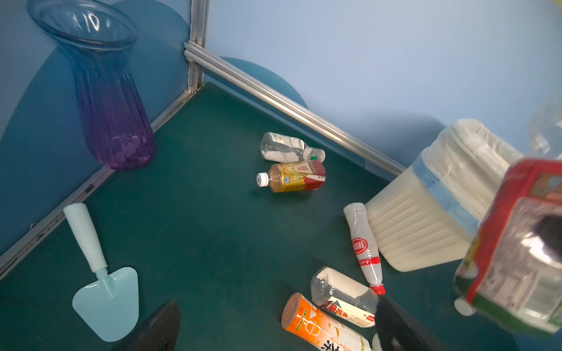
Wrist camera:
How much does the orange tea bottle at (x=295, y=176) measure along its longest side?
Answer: Estimated 6.9 inches.
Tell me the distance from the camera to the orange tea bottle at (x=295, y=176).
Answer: Somewhere near 18.2 inches.
